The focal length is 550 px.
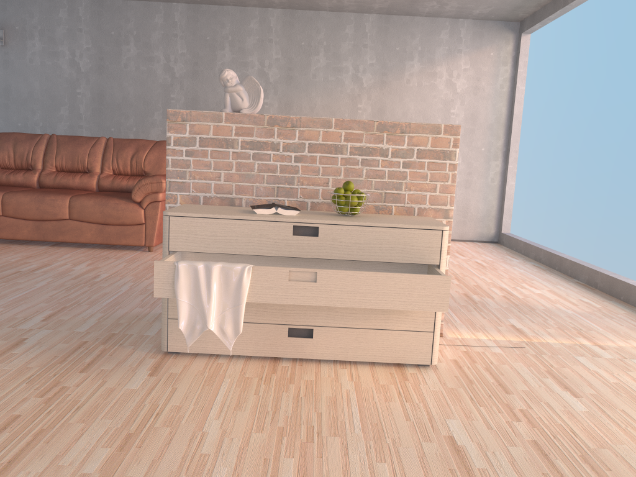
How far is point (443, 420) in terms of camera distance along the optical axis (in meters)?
1.88

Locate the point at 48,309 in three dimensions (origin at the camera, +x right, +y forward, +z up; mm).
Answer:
(-1417, 2899, -374)

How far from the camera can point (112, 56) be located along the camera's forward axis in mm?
6120

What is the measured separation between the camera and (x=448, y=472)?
61.3 inches

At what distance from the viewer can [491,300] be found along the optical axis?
363 centimetres

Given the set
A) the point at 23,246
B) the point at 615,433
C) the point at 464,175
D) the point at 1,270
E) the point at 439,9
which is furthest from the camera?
the point at 464,175

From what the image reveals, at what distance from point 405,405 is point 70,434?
1.11 metres

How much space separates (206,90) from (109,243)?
7.65 feet

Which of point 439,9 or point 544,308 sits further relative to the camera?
point 439,9

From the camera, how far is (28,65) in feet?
20.1

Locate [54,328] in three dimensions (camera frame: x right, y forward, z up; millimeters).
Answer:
(-1245, 2600, -427)

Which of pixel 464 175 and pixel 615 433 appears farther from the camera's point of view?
pixel 464 175

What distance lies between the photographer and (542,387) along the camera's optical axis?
7.25 feet

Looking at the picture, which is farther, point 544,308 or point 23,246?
point 23,246

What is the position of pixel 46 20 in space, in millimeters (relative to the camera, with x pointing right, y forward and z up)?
(-2985, 6065, 2397)

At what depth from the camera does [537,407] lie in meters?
2.02

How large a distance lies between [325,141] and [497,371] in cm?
130

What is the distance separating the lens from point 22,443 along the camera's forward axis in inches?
62.6

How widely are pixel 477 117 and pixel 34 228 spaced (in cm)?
466

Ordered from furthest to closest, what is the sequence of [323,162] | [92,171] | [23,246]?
[92,171] > [23,246] > [323,162]

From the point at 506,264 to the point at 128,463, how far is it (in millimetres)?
4154

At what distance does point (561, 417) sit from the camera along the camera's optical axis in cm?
195

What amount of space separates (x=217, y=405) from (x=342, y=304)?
578mm
